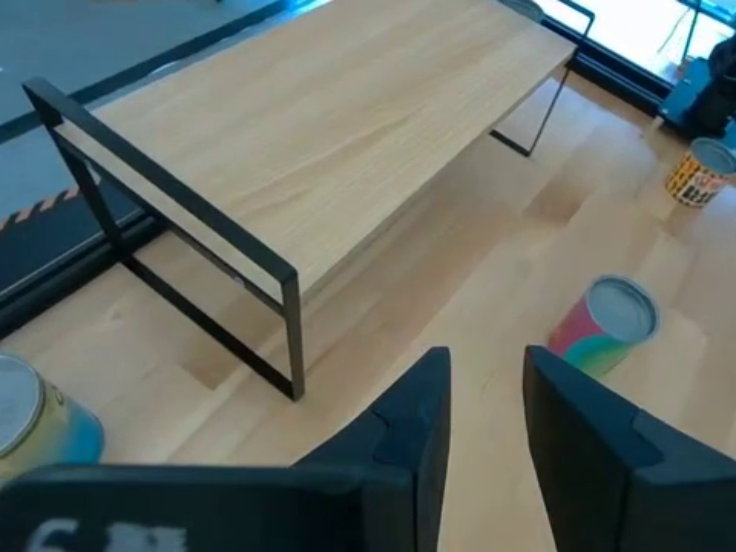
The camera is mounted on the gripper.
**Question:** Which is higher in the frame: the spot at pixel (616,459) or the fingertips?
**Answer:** The fingertips are higher in the frame.

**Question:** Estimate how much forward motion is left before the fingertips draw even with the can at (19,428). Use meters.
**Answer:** Something like 0.118 meters.

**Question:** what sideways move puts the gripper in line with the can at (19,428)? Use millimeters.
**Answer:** 229 millimeters to the left or so.

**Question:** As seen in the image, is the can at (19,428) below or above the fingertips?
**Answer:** In the image, the can at (19,428) is below the fingertips.

